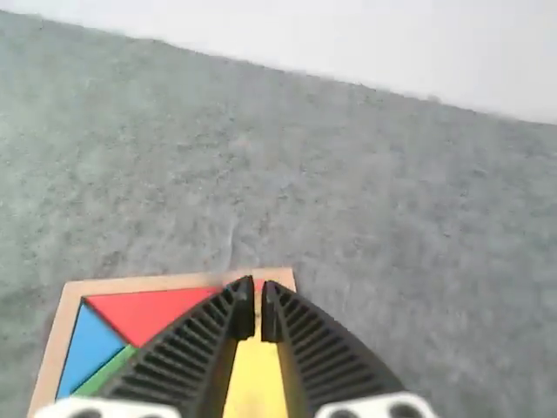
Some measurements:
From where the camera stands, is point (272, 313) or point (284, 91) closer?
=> point (272, 313)
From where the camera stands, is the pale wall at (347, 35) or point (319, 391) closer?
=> point (319, 391)
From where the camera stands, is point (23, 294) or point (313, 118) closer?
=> point (23, 294)
